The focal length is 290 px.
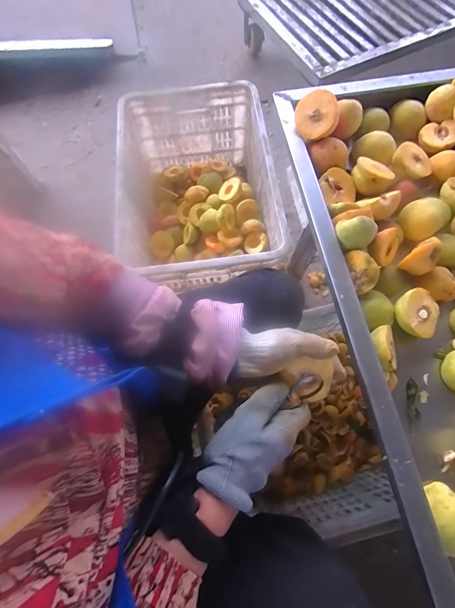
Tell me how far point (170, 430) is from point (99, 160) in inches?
42.09

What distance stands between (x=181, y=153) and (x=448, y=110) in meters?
0.681

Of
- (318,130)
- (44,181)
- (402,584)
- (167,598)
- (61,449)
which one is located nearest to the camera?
(61,449)

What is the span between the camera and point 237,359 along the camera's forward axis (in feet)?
1.001

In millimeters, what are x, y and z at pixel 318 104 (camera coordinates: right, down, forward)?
(135, -296, 436)

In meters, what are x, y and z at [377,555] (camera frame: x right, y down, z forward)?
(0.322, 0.540, 0.633)

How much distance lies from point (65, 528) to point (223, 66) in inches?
58.68

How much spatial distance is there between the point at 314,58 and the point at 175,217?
27.84 inches

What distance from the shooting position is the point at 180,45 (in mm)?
1302

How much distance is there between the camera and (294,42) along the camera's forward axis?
0.965 m

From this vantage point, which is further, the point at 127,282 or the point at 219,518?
the point at 127,282

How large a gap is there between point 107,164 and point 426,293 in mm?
1105

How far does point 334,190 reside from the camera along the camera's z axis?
448mm

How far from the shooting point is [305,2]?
1.047m

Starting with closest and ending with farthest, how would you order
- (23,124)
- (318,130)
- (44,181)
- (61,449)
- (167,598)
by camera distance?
(61,449), (167,598), (318,130), (44,181), (23,124)

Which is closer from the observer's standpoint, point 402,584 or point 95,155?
point 402,584

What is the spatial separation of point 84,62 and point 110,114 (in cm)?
38.1

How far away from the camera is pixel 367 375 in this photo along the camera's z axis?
34.5 cm

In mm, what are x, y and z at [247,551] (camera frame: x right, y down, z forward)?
(22, 268, 318)

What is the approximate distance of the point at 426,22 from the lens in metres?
1.025

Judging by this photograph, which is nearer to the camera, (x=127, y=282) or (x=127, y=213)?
(x=127, y=282)

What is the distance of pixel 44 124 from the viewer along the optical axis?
115.5 cm

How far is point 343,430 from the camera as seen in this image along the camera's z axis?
0.639 metres
